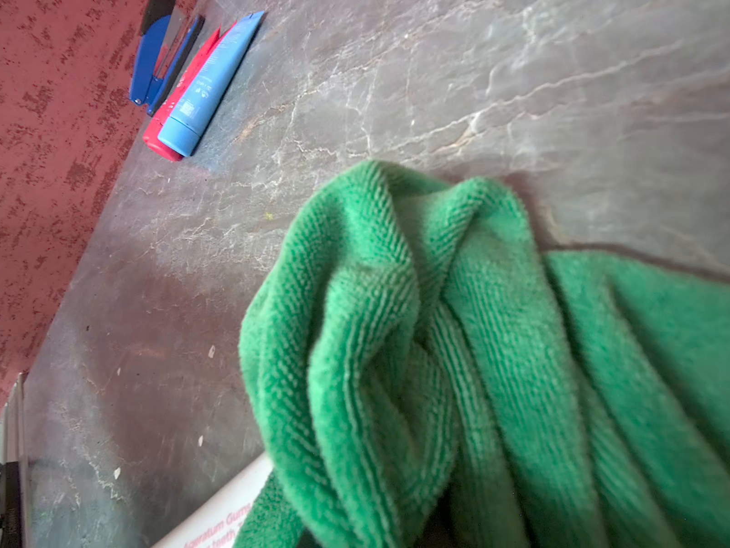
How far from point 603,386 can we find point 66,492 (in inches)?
14.95

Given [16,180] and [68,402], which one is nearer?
[68,402]

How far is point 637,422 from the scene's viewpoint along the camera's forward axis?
6.3 cm

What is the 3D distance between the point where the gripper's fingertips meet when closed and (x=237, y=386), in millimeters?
96

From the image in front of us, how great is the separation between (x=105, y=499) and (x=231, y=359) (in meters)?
0.148

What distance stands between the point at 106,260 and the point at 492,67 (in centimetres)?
46.6

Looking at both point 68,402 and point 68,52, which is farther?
point 68,52

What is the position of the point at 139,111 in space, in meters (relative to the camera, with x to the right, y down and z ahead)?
(-0.415, -0.280, 0.580)

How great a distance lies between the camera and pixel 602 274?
7.3 centimetres

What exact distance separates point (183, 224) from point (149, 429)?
14.9cm

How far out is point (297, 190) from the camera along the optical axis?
17.7 centimetres

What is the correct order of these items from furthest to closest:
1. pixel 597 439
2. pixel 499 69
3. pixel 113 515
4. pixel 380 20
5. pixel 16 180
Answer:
1. pixel 16 180
2. pixel 113 515
3. pixel 380 20
4. pixel 499 69
5. pixel 597 439

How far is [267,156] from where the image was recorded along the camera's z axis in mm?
210

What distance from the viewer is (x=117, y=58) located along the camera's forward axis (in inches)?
21.74

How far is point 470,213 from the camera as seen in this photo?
0.080 metres

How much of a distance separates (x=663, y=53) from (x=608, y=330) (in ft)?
0.256

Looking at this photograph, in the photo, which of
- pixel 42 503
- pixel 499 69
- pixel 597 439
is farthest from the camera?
pixel 42 503

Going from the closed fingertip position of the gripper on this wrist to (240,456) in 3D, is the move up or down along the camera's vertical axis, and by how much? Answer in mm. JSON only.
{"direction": "down", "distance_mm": 30}

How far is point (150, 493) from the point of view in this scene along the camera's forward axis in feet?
0.606

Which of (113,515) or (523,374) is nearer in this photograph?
(523,374)

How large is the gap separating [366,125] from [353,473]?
143mm

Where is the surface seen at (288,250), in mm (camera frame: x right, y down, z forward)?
(-19, -6, 77)

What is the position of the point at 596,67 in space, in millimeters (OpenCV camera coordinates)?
(73, -61, 93)

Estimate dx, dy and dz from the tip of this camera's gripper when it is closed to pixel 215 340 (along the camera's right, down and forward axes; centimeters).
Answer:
(-9.3, -1.2, 9.1)

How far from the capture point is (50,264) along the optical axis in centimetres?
53.2

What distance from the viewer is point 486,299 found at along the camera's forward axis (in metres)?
0.074

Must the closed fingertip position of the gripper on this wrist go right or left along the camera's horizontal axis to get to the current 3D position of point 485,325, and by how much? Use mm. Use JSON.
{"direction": "right", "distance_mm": 25}
